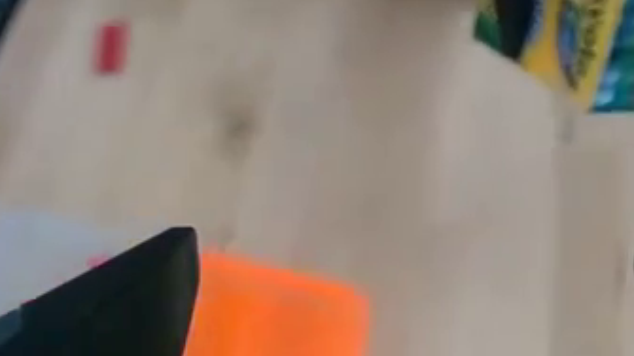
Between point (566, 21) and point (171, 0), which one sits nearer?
point (566, 21)

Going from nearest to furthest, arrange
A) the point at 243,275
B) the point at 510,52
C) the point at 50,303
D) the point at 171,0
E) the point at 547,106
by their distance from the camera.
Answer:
the point at 50,303 < the point at 510,52 < the point at 243,275 < the point at 547,106 < the point at 171,0

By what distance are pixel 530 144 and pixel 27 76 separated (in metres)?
0.417

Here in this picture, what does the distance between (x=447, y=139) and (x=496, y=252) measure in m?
0.098

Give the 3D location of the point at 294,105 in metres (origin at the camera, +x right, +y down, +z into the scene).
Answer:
(-0.017, -0.059, 0.503)

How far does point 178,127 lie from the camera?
50.2 cm

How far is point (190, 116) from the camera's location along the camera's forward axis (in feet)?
1.656

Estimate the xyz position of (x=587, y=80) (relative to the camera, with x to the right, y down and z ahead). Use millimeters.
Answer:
(104, -37, 228)

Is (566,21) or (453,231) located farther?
(453,231)

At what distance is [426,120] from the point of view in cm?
49.1

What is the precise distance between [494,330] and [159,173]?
0.901ft

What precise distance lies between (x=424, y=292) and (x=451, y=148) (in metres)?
0.116

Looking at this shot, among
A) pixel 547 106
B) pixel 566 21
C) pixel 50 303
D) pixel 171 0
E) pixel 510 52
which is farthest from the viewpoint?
pixel 171 0

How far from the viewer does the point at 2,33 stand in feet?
1.797

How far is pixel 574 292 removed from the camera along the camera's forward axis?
1.413ft

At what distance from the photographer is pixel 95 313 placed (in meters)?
0.078

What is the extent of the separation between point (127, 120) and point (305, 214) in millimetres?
166

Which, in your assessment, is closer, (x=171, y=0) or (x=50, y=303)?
(x=50, y=303)

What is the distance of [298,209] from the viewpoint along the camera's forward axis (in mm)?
469

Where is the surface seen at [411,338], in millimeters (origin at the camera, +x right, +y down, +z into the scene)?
(66, 110, 426)

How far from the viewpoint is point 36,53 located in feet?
1.764

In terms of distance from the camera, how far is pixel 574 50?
0.759 feet

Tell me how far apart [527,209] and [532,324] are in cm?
8.6
